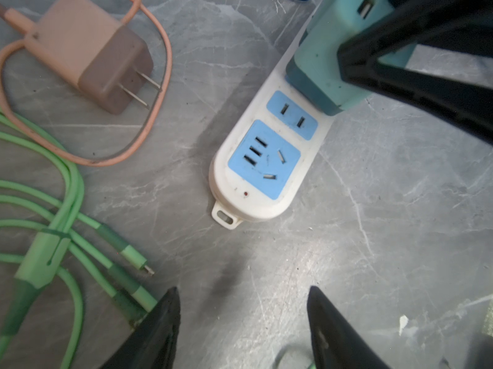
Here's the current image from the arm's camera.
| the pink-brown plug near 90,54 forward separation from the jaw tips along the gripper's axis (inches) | 2.4 |
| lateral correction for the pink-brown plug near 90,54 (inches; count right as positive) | -3.2 |
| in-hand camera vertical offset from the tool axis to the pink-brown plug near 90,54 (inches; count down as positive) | -3.7 |
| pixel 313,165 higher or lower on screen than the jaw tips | higher |
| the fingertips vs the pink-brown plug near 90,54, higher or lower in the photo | lower |
